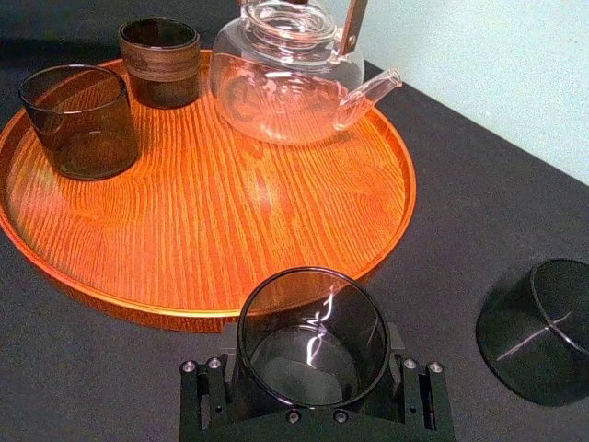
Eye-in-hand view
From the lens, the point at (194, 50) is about 32.8 centimeters away.
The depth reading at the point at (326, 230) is 27.1 centimeters.
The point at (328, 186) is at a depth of 30.5 centimeters.
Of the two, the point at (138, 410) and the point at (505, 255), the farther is the point at (505, 255).
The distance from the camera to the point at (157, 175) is 28.7 centimeters.
